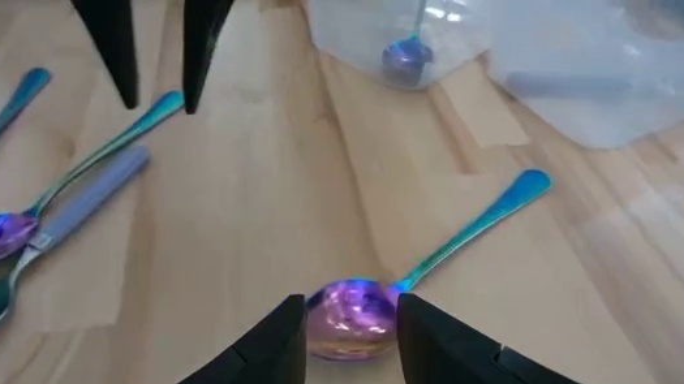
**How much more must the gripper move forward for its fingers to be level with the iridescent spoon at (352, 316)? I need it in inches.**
about 2.6 in

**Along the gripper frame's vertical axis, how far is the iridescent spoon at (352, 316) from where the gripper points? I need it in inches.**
down: 1.7 in

